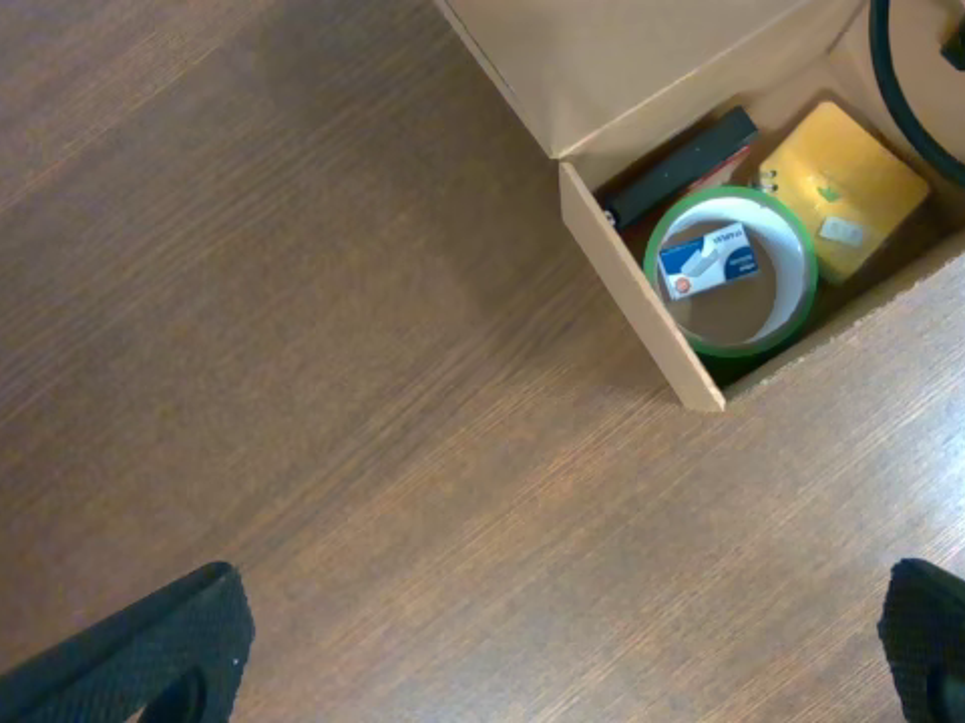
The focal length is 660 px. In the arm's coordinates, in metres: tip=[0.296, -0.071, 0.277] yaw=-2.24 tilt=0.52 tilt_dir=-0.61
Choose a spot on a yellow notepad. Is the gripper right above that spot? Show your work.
Yellow notepad: at (851, 189)
Going straight down, the gripper lands at: (591, 451)
Gap right in the image ≈ 0.146 m
Gap up in the image ≈ 0.150 m
Image right, in the arm's axes = (cos(yaw), sin(yaw)) = (cos(-2.24), sin(-2.24)) = (-0.620, -0.784)
Image up, in the arm's axes = (-sin(yaw), cos(yaw)) = (0.784, -0.620)
Move = gap right * image right + gap up * image up = 0.146 * (-0.620, -0.784) + 0.150 * (0.784, -0.620) = (0.027, -0.207) m
Goal = tip + move = (0.296, -0.071) + (0.027, -0.207) = (0.323, -0.278) m
Length of the move = sqrt(0.027^2 + (-0.207)^2) = 0.209 m
Lined up (within 0.02 m)? 0.209 >= 0.02, so no
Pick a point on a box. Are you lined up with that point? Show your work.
Box: at (616, 71)
Going straight down, the gripper lands at: (591, 451)
Gap right in the image ≈ 0.011 m
Gap up in the image ≈ 0.180 m
Image right, in the arm's axes = (cos(yaw), sin(yaw)) = (cos(-2.24), sin(-2.24)) = (-0.620, -0.784)
Image up, in the arm's axes = (-sin(yaw), cos(yaw)) = (0.784, -0.620)
Move = gap right * image right + gap up * image up = 0.011 * (-0.620, -0.784) + 0.180 * (0.784, -0.620) = (0.134, -0.120) m
Goal = tip + move = (0.296, -0.071) + (0.134, -0.120) = (0.430, -0.191) m
Length of the move = sqrt(0.134^2 + (-0.120)^2) = 0.180 m
Lined up (within 0.02 m)? 0.180 >= 0.02, so no
